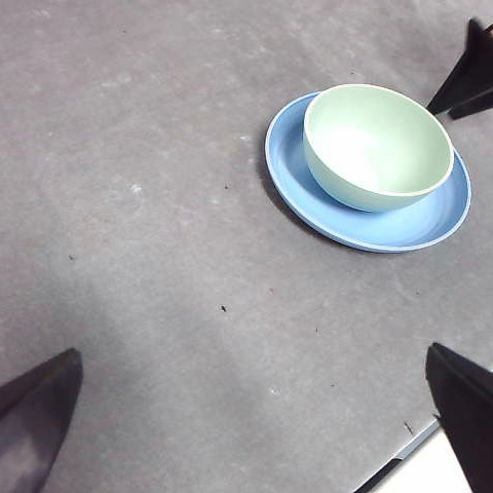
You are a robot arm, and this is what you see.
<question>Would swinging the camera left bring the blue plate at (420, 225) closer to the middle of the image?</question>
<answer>no</answer>
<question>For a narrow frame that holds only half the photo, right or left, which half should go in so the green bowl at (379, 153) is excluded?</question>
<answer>left</answer>
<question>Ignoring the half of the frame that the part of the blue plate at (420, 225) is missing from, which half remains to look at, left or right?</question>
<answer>right</answer>
